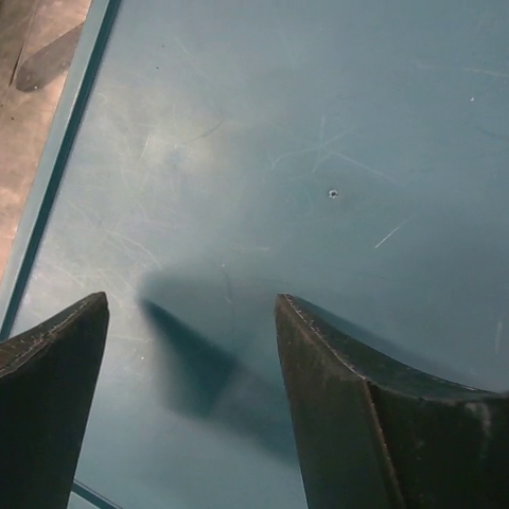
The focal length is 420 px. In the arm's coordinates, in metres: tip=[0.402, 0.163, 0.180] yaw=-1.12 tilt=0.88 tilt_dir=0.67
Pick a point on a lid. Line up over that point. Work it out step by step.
Lid: pixel (302, 138)
Spot straight below the gripper: (198, 299)
Offset right in the image ≈ 0.039 m
Offset up in the image ≈ 0.059 m
Image right, in the arm's axes = (cos(yaw), sin(yaw)) = (cos(-1.12), sin(-1.12)) = (0.436, -0.900)
Image up, in the arm's axes = (-sin(yaw), cos(yaw)) = (0.900, 0.436)
Move = offset right × image right + offset up × image up = 0.039 × (0.436, -0.900) + 0.059 × (0.900, 0.436) = (0.070, -0.009) m
New position = tip + move = (0.402, 0.163) + (0.070, -0.009) = (0.472, 0.154) m
Distance to move = √(0.070² + (-0.009)²) = 0.071 m
Lined up to begin with (within 0.02 m)? 0.071 ≥ 0.02, so no
